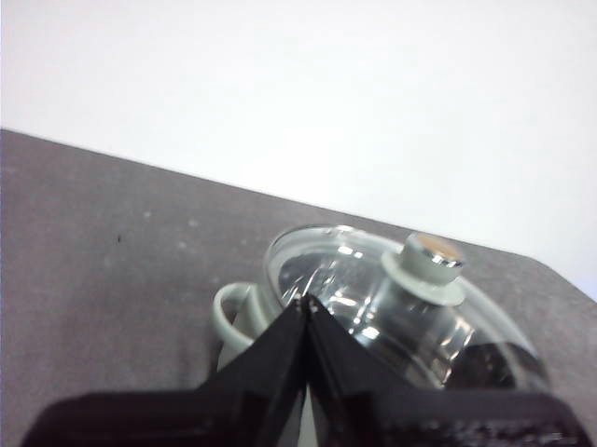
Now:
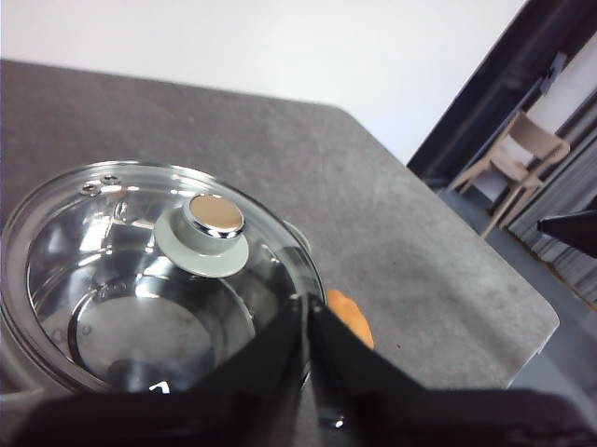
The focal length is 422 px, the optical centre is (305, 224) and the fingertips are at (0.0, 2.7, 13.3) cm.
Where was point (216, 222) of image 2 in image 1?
[439, 250]
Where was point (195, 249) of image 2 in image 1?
[418, 275]
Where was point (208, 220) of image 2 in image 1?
[433, 248]
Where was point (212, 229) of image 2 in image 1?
[435, 257]
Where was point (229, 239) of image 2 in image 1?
[448, 269]
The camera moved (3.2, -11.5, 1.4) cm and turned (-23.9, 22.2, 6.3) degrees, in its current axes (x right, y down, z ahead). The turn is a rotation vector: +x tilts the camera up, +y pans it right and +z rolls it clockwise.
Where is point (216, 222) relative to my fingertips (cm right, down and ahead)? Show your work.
Same point in image 1: (439, 250)
Lens distortion: small
Without the rotation = (439, 250) rotated by (23.9, -22.2, -6.3) degrees = (264, 62)
Disparity in y = 62 - 222 = -160 px
Pixels from centre = 62 - 224 = -162 px
Depth = (focal length · move down - pixels from centre · move ahead) / disparity = (422 · (-11.5) - (-162) · 1.4) / (-160) = (-4853 - (-226.8)) / (-160) = -4626.2 / (-160) = 28.9 cm
Right of the camera = (x - centre x) · depth / focal length = (216 - 305) · 28.9 / 422 = -6.1 cm
Down from the camera = (y - centre y) · depth / focal length = (222 - 224) · 28.9 / 422 = -0.1 cm
From the fingertips = (right, down, depth) - fingertips = (-6.1, -0.1, 28.9) - (0.0, 2.7, 13.3) = (-6.1, -2.8, 15.6) cm
Would closing now pinch that exact spot? no
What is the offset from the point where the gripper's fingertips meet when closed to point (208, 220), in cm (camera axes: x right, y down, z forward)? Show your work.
Same point in image 1: (433, 248)
Lens distortion: small
Without the rotation = (433, 248) rotated by (23.9, -22.2, -6.3) degrees = (258, 60)
Disparity in y = 60 - 220 = -160 px
Pixels from centre = 60 - 224 = -164 px
Depth = (focal length · move down - pixels from centre · move ahead) / disparity = (422 · (-11.5) - (-164) · 1.4) / (-160) = (-4853 - (-229.6)) / (-160) = -4623.4 / (-160) = 28.9 cm
Right of the camera = (x - centre x) · depth / focal length = (208 - 305) · 28.9 / 422 = -6.6 cm
Down from the camera = (y - centre y) · depth / focal length = (220 - 224) · 28.9 / 422 = -0.3 cm
From the fingertips = (right, down, depth) - fingertips = (-6.6, -0.3, 28.9) - (0.0, 2.7, 13.3) = (-6.6, -3.0, 15.6) cm
Would closing now pinch that exact spot? no
